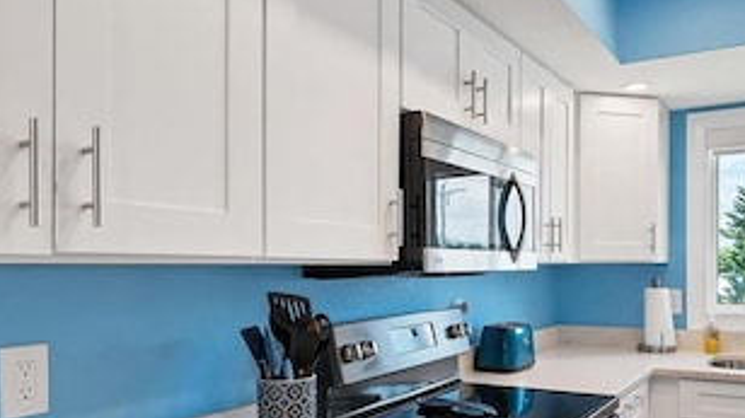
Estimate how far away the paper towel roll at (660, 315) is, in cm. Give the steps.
Edge pixels: (662, 286), (657, 352)
Physical span ≈ 32.5 cm
Span in the image = √((662 − 657)² + (352 − 286)²) = 66 px
Focal length ≈ 640 px
Distance = focal length × physical span / span in the image = 640 × 32.5 / 66 = 315.2 cm
